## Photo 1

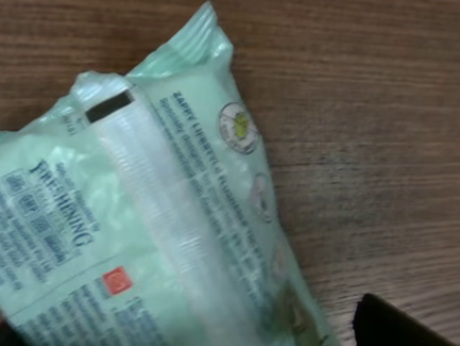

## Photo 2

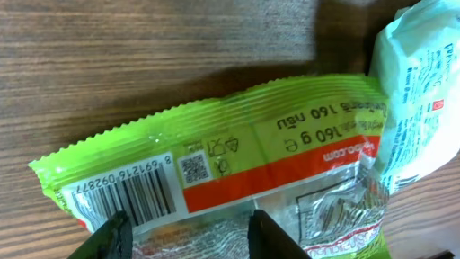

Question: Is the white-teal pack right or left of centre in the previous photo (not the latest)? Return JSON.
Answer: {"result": "left"}

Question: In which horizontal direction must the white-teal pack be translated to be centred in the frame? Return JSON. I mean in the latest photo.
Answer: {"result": "left"}

